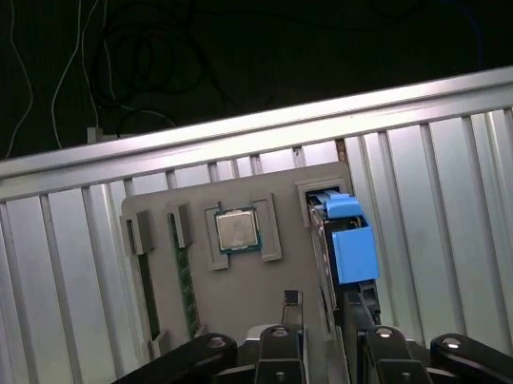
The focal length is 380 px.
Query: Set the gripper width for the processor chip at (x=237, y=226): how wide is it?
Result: 33 mm.
